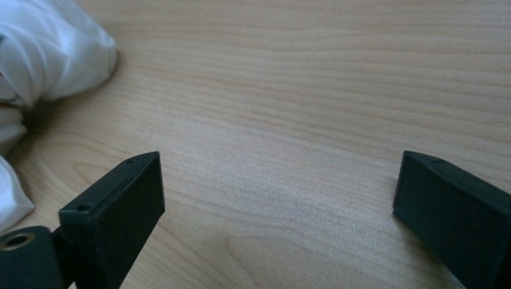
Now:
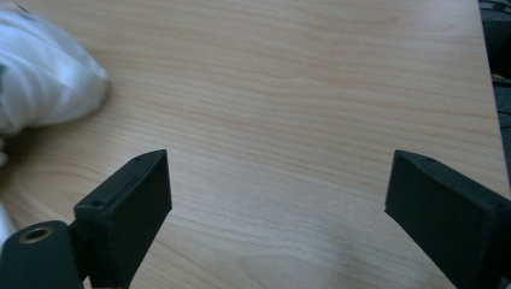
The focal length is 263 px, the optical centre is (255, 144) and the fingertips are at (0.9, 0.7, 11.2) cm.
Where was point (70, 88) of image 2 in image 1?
[71, 57]
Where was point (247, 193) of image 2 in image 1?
[242, 163]
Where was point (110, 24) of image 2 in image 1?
out of view
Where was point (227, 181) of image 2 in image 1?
[222, 150]
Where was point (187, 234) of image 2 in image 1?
[174, 207]
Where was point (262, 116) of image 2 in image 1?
[269, 75]
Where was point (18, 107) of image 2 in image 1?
[22, 79]
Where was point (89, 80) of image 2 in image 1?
[89, 47]
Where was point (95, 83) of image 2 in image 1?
[97, 51]
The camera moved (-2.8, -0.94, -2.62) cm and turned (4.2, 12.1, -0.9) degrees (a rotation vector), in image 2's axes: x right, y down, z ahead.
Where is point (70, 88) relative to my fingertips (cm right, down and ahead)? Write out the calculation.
Match in image 1: (71, 57)
Lens distortion: small
Corrected for the turn = (71, 57) rotated by (-4.2, -12.1, 0.9) degrees = (-20, 59)
Parallax in x = -20 - 70 = -90 px
Pixels from centre = -20 - 255 = -275 px
Depth = (focal length * move right - pixels from centre * move ahead) / parallax = (263 * (-2.8) - (-275) * (-2.62)) / (-90) = (-736.4 - 720.5) / (-90) = -1456.9 / (-90) = 16.2 cm
Right of the camera = (x - centre x) * depth / focal length = (70 - 255) * 16.2 / 263 = -11.4 cm
Down from the camera = (y - centre y) * depth / focal length = (88 - 144) * 16.2 / 263 = -3.4 cm
Offset = (right, down, depth) - fingertips = (-11.4, -3.4, 16.2) - (0.9, 0.7, 11.2) = (-12.3, -4.1, 5.0) cm
Would closing now pinch that exact spot? no
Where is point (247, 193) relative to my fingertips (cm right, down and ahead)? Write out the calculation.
Match in image 1: (242, 163)
Lens distortion: small
Corrected for the turn = (242, 163) rotated by (-4.2, -12.1, 0.9) degrees = (184, 183)
Parallax in x = 184 - 247 = -63 px
Pixels from centre = 184 - 255 = -71 px
Depth = (focal length * move right - pixels from centre * move ahead) / parallax = (263 * (-2.8) - (-71) * (-2.62)) / (-63) = (-736.4 - 186.02) / (-63) = -922.42 / (-63) = 14.6 cm
Right of the camera = (x - centre x) * depth / focal length = (247 - 255) * 14.6 / 263 = -0.4 cm
Down from the camera = (y - centre y) * depth / focal length = (193 - 144) * 14.6 / 263 = 2.7 cm
Offset = (right, down, depth) - fingertips = (-0.4, 2.7, 14.6) - (0.9, 0.7, 11.2) = (-1.3, 2.0, 3.4) cm
Would closing now pinch that exact spot? no
